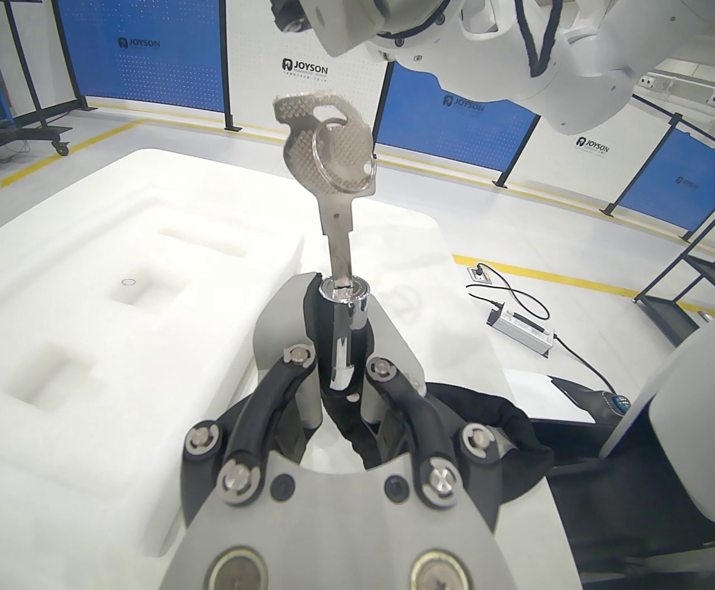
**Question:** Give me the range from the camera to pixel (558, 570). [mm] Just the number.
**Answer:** 168

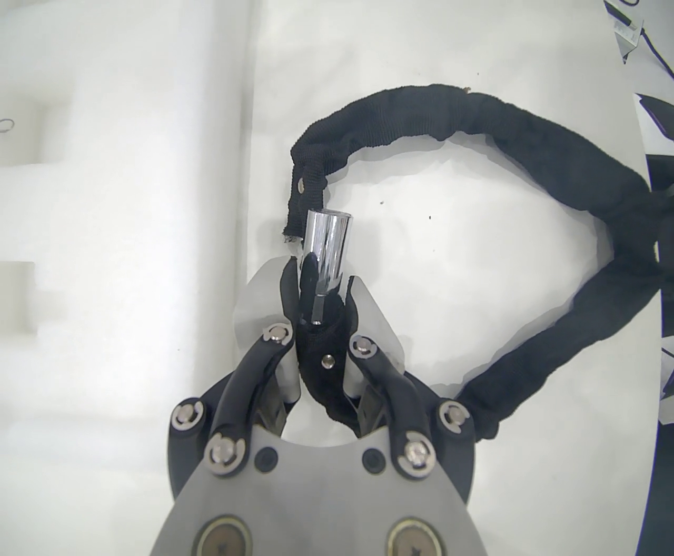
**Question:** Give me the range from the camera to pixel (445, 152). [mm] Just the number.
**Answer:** 145

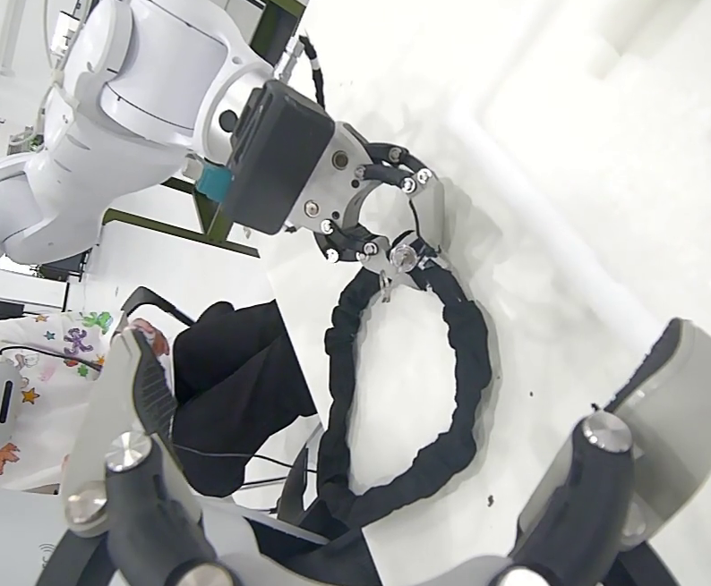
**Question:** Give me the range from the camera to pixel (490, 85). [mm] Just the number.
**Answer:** 250

